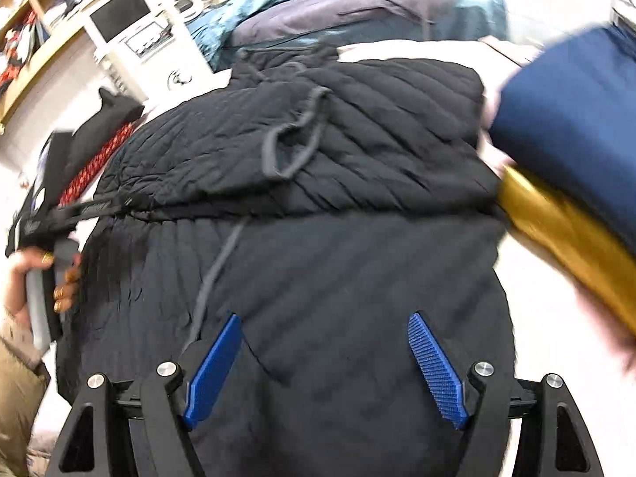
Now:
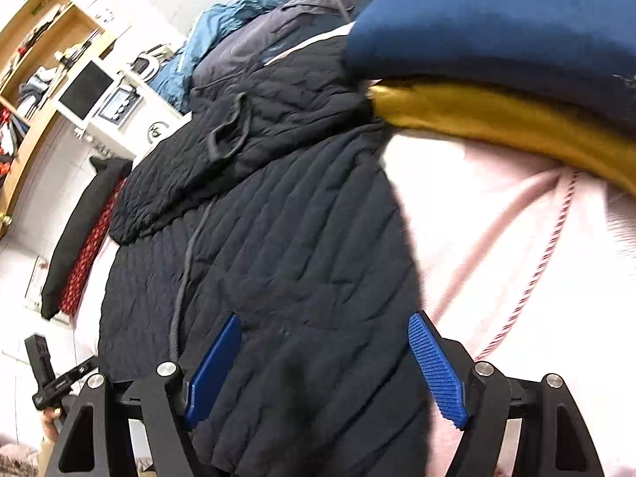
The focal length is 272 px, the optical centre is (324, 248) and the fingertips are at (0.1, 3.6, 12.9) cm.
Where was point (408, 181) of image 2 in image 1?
[522, 304]
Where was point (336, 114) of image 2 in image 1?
[471, 192]
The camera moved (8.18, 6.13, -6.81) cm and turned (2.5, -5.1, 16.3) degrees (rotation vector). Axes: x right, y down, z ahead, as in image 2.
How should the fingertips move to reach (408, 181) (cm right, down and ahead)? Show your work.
In image 1: (522, 304)
Lens distortion: too large to triangulate
Estimated depth ~ 20.8 cm
Right of the camera ~ 6.9 cm
Down from the camera ~ -5.4 cm
Offset = (right, down, depth) - fingertips = (6.9, -5.4, 20.8) - (0.1, 3.6, 12.9) = (6.8, -9.0, 7.9) cm
Would the fingertips close on that exact spot? no
